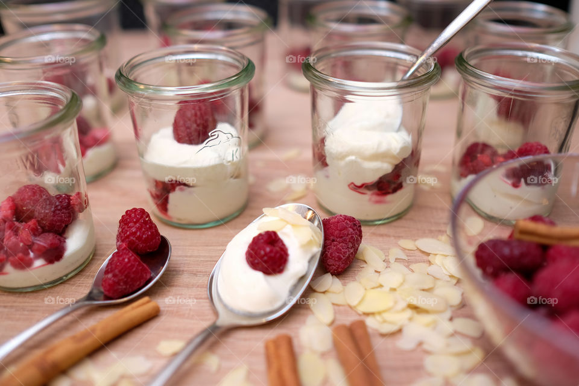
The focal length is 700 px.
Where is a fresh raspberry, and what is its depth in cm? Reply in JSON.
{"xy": [508, 256], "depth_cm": 27.3}
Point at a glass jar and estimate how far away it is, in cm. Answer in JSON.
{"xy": [192, 129], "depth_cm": 33.3}
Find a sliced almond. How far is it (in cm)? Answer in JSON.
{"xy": [435, 246], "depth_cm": 32.7}
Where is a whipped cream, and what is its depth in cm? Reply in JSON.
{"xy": [257, 282], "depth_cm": 28.6}
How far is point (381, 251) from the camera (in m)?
0.326
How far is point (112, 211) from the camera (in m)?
0.362
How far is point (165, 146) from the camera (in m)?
0.334
